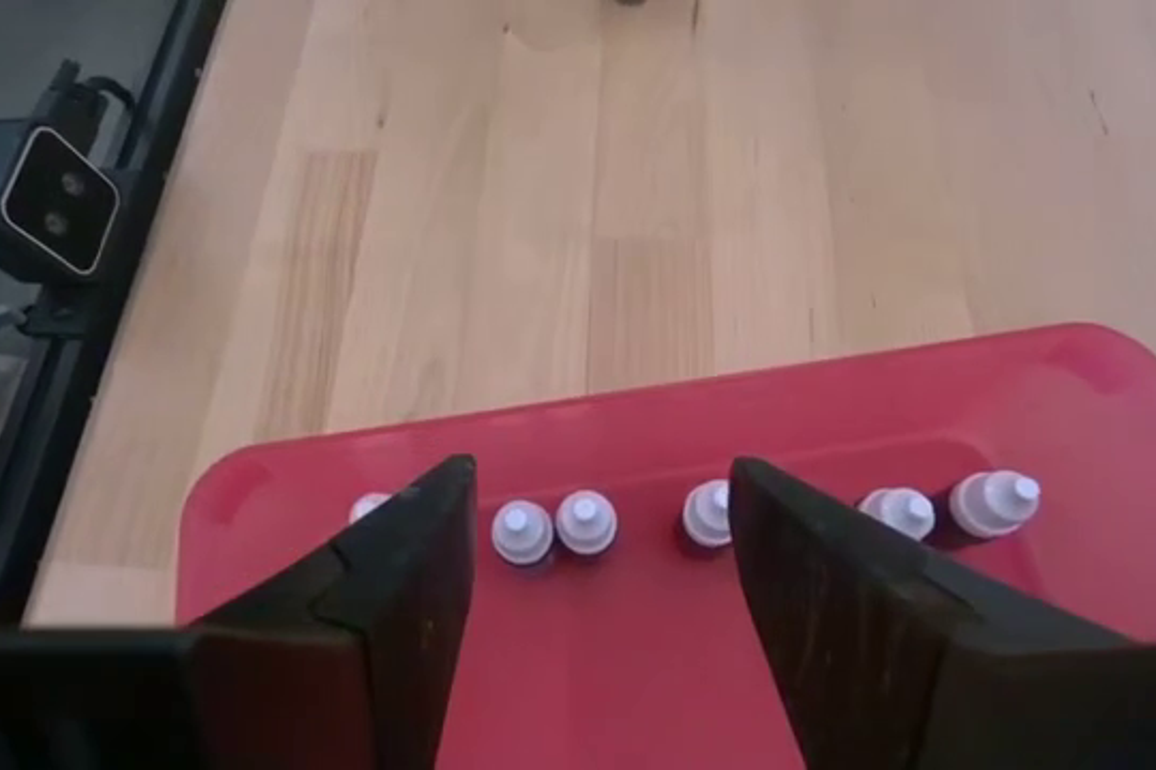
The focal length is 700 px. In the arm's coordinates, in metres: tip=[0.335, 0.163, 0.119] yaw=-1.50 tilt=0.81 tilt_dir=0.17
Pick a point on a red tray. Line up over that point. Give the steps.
Red tray: pixel (615, 674)
Going straight down, the gripper lands at: (614, 609)
Error right in the image ≈ 0.000 m
Error up in the image ≈ -0.020 m
Image right, in the arm's axes = (cos(yaw), sin(yaw)) = (cos(-1.50), sin(-1.50)) = (0.071, -0.997)
Image up, in the arm's axes = (-sin(yaw), cos(yaw)) = (0.997, 0.071)
Move = error right · image right + error up · image up = 0.000 · (0.071, -0.997) + (-0.020) · (0.997, 0.071) = (-0.020, -0.001) m
Goal = tip + move = (0.335, 0.163) + (-0.020, -0.001) = (0.315, 0.162) m
Distance to move = √((-0.020)² + (-0.001)²) = 0.02002 m
Already lined up (within 0.02 m)? 0.02002 ≥ 0.02, so no
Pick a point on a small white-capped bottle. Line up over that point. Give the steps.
Small white-capped bottle: pixel (900, 505)
Going straight down, the gripper lands at: (614, 609)
Error right in the image ≈ 0.079 m
Error up in the image ≈ 0.020 m
Image right, in the arm's axes = (cos(yaw), sin(yaw)) = (cos(-1.50), sin(-1.50)) = (0.071, -0.997)
Image up, in the arm's axes = (-sin(yaw), cos(yaw)) = (0.997, 0.071)
Move = error right · image right + error up · image up = 0.079 · (0.071, -0.997) + 0.020 · (0.997, 0.071) = (0.026, -0.077) m
Goal = tip + move = (0.335, 0.163) + (0.026, -0.077) = (0.361, 0.086) m
Distance to move = √(0.026² + (-0.077)²) = 0.081 m
Already lined up (within 0.02 m)? 0.081 ≥ 0.02, so no
